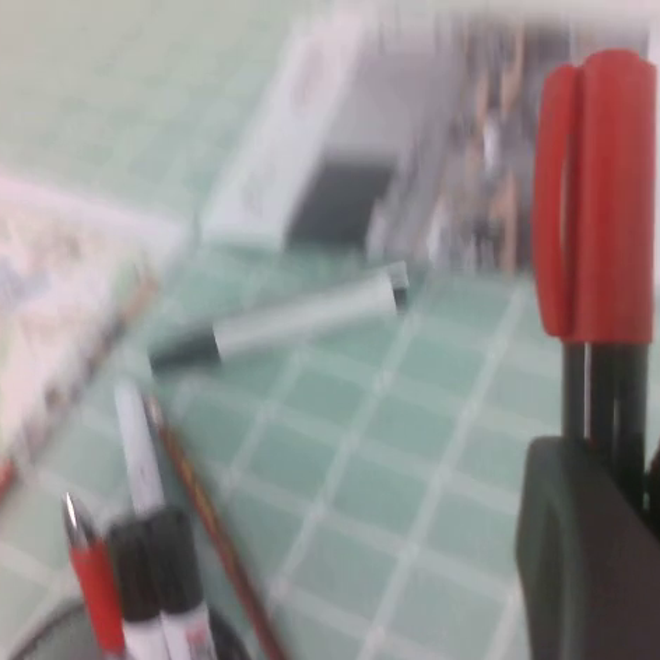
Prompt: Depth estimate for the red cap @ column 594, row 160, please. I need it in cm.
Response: 11.6 centimeters.

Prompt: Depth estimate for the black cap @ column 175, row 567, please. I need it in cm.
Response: 26.5 centimeters.

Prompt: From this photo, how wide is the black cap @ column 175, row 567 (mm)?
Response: 14 millimeters.

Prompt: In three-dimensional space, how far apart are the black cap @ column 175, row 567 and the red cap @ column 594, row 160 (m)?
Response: 0.192 meters.

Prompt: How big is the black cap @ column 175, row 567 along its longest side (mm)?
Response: 33 millimeters.

